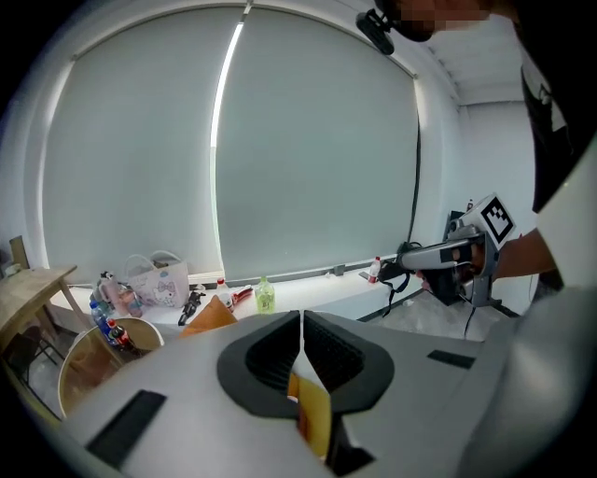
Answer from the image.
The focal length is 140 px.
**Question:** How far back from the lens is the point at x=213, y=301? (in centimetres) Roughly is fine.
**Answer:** 43 centimetres

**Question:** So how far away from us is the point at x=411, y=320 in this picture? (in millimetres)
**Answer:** 1006 millimetres

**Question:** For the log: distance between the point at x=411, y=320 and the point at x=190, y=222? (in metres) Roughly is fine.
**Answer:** 1.86 metres

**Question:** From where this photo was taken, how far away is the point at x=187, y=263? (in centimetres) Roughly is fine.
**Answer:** 72 centimetres

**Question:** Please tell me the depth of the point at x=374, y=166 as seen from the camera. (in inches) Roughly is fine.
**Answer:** 35 inches

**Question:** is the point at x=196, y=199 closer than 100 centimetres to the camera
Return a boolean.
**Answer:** true

